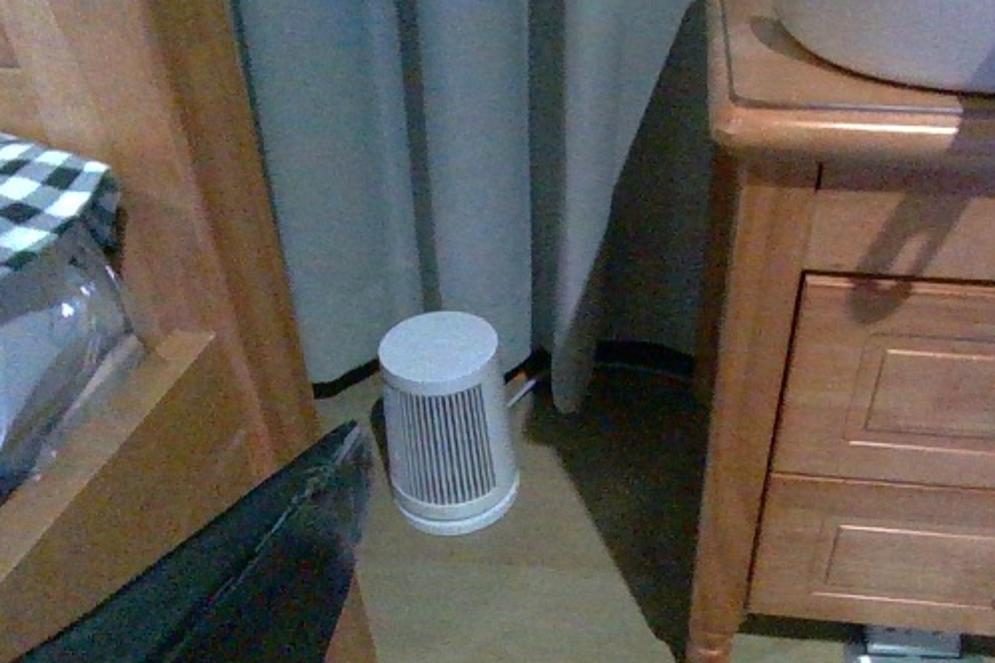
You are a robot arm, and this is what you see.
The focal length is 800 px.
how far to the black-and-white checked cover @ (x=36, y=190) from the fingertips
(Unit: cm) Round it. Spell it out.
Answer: Thirty-one centimetres.
